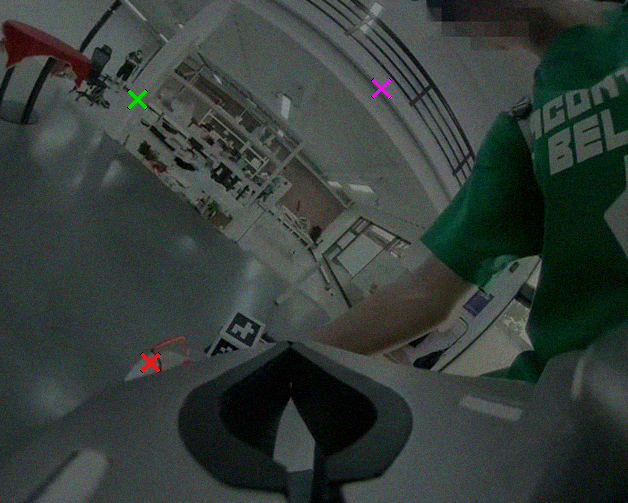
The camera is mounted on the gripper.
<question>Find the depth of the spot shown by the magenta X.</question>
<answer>The camera is 1.82 metres from the spot shown by the magenta X.</answer>
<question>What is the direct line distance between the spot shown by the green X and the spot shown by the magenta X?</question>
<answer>Approximately 2.94 metres.</answer>
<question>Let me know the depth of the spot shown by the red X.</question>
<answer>Depth: 0.35 metres.</answer>
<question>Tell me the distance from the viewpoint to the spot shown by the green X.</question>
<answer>Roughly 1.40 metres from the viewpoint.</answer>
